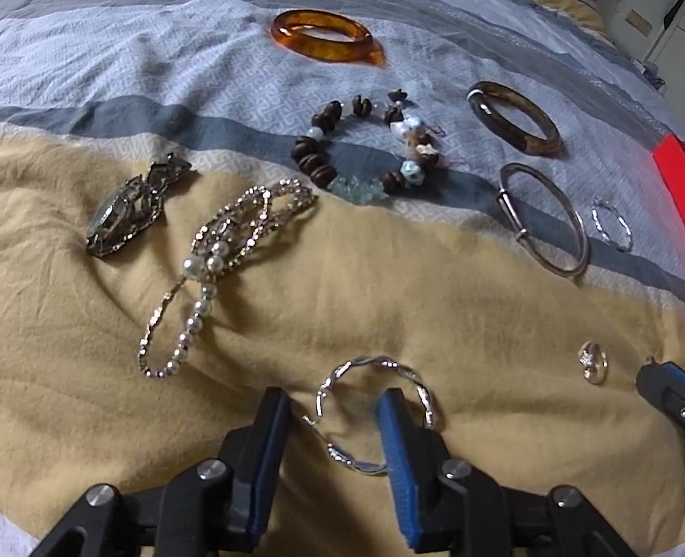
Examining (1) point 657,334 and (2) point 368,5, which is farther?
(2) point 368,5

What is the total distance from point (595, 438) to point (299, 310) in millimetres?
124

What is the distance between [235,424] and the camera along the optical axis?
0.318ft

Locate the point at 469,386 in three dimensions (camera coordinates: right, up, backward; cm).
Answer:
(4.2, -3.5, -11.5)

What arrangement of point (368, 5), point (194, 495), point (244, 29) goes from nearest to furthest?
1. point (194, 495)
2. point (244, 29)
3. point (368, 5)

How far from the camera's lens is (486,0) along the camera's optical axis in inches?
20.90

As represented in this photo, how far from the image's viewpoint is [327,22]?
0.800 ft

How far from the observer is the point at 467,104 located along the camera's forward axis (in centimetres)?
22.3

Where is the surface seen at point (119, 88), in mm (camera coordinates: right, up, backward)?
(-124, 109, -164)

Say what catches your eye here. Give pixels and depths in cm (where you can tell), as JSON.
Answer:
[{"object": "beaded bracelet", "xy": [368, 149]}, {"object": "twisted silver hoop", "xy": [371, 415]}, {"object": "dark metal ornament", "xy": [136, 213], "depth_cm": 12.8}, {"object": "bedspread", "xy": [35, 268], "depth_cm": 10.4}]

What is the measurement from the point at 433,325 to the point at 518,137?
16.5 cm

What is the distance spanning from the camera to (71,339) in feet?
0.311

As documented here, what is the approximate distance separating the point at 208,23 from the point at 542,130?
10.17 inches

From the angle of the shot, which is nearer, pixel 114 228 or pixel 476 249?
pixel 114 228

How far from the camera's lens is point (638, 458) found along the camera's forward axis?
0.365ft

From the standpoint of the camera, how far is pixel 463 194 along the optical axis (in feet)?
0.556

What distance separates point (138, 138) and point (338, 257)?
0.111 m

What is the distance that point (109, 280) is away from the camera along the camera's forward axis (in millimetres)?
111
